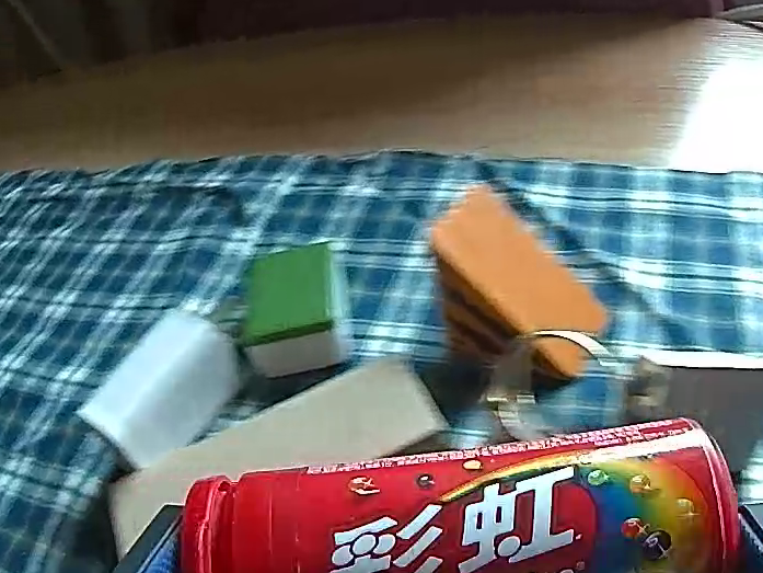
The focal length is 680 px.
> A bar sliding in from the right side of the image would reach which one last, the green-topped cube at (293,307) or the rounded white block at (160,389)?
the rounded white block
> If someone named the wrong side of the green-topped cube at (293,307) for the rounded white block at (160,389) from the camera's view, which side would a correction say: left or right?
left
